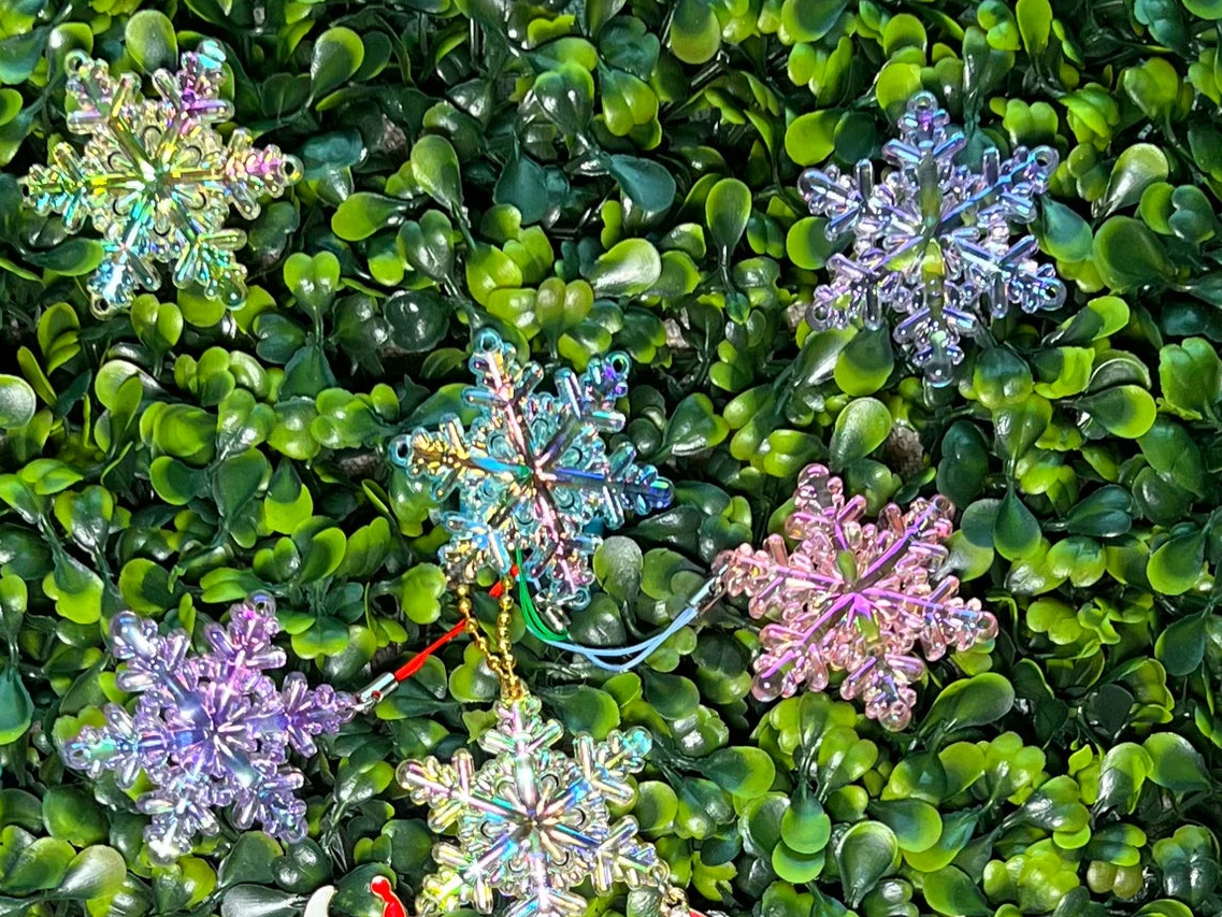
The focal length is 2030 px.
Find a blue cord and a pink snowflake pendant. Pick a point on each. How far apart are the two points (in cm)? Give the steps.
Blue cord: at (636, 649), depth ≈ 31.0 cm
Pink snowflake pendant: at (854, 598), depth ≈ 30.6 cm
Gap across the image ≈ 3.3 cm
Depth gap = 31.0 - 30.6 = 0.4 cm
Distance = √(gap across the image² + depth gap²) = √(3.3² + 0.4²) = 3.3 cm
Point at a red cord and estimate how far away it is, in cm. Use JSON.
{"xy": [426, 653], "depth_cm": 31.2}
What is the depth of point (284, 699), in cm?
30.5
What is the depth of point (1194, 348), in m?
0.31
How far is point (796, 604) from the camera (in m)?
0.31
